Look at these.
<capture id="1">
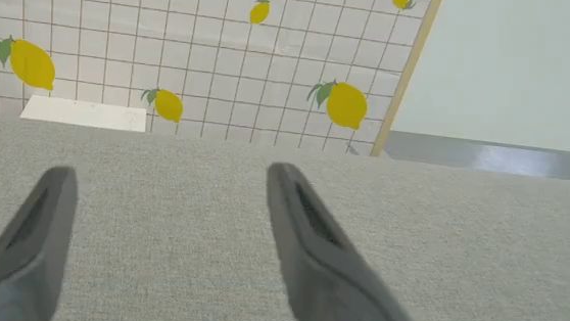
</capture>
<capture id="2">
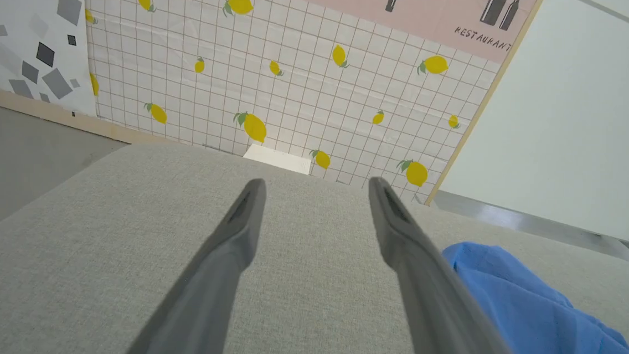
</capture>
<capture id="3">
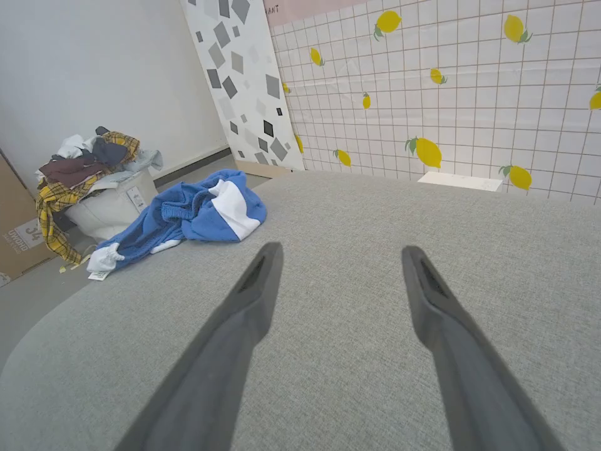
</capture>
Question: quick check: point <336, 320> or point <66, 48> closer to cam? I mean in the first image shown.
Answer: Point <336, 320>

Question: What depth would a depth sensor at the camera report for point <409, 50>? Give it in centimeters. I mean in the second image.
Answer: 76.3 cm

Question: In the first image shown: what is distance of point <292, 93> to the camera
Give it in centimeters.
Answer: 94.6 cm

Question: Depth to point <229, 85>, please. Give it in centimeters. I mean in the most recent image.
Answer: 139.5 cm

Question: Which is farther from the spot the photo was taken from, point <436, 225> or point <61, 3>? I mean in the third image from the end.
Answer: Point <61, 3>

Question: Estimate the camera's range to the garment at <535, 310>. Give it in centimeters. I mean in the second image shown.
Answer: 22.7 cm

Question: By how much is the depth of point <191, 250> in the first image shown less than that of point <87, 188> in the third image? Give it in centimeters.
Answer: 96.7 cm

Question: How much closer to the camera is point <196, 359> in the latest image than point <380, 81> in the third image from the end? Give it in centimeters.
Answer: 90.6 cm

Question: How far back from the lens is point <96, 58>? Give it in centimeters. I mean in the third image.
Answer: 158.1 cm

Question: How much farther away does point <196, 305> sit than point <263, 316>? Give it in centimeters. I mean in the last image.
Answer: 22.2 cm

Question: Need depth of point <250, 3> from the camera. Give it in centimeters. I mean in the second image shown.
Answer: 71.6 cm

